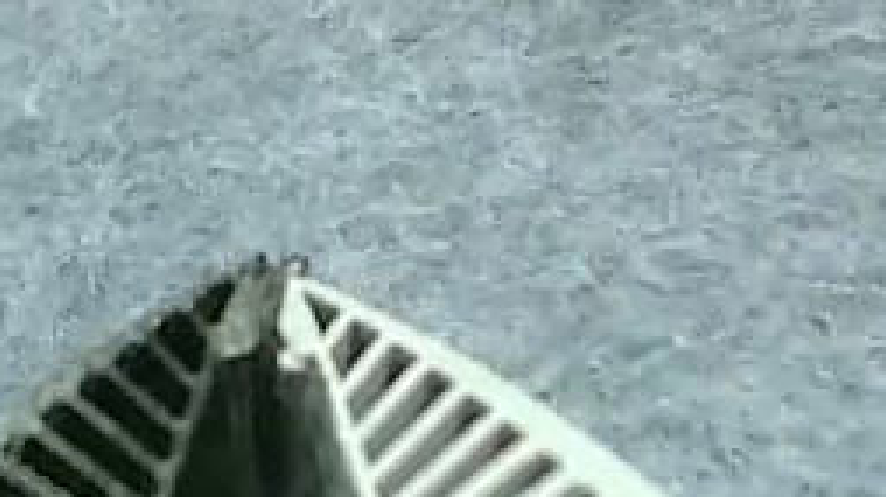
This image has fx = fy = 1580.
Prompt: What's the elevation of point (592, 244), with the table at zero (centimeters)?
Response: approx. 0.0 cm

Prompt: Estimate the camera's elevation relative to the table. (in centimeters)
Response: approx. 17.9 cm

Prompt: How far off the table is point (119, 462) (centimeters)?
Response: approx. 8.7 cm

